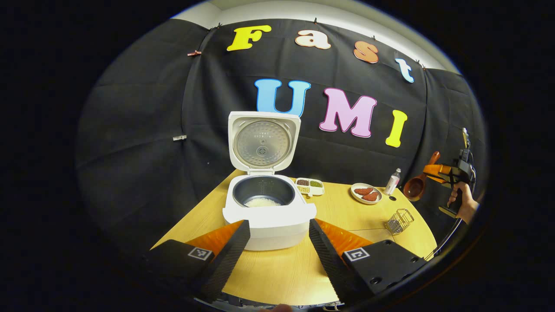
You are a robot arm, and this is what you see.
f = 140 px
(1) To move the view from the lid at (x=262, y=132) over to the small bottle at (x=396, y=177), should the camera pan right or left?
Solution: right
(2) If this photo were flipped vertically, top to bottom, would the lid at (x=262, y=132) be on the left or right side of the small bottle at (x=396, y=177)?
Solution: left
